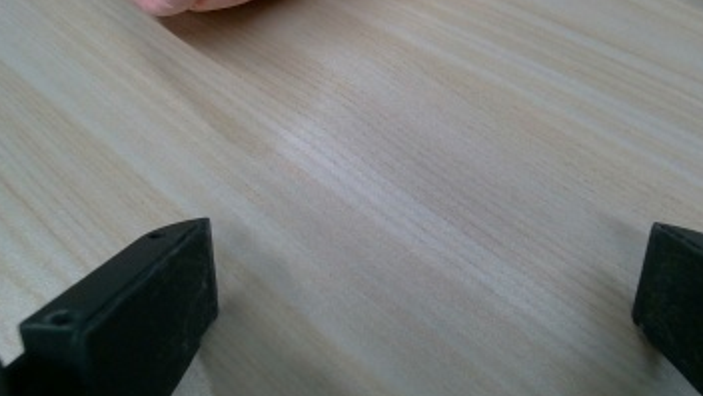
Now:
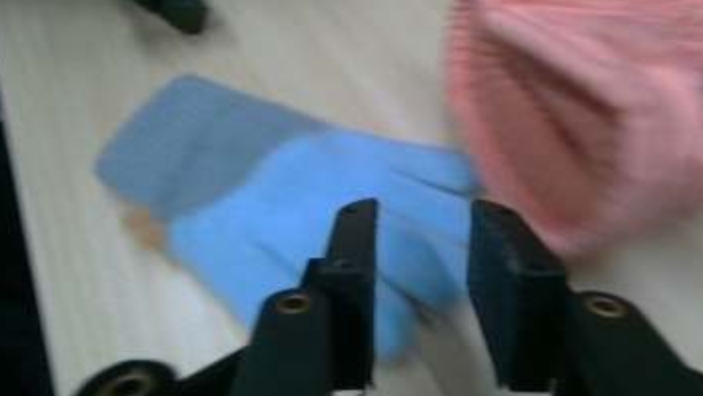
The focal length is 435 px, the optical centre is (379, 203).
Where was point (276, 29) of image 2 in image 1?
out of view
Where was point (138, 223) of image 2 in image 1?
out of view
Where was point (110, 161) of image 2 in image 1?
out of view
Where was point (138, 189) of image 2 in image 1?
out of view
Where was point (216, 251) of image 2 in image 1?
out of view
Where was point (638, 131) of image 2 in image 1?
out of view
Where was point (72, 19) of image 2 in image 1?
out of view
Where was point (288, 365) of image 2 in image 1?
on the gripper
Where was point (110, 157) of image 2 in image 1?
out of view
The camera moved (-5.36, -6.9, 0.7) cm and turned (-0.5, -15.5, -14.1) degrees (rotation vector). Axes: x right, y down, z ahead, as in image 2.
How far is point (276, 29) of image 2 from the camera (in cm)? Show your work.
Match in image 1: out of view, so can't triangulate
Estimated depth: about 20.0 cm
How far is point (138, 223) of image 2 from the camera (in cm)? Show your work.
Match in image 1: out of view, so can't triangulate
Estimated depth: about 16.0 cm
